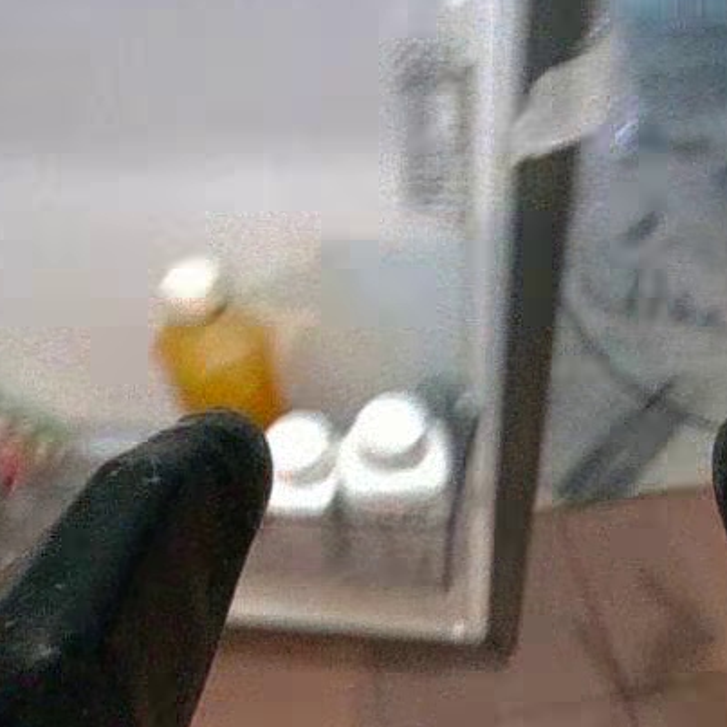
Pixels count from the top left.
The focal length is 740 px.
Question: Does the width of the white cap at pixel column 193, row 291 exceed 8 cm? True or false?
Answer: false

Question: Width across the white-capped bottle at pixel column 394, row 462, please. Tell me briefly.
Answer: I'd say 6.4 cm.

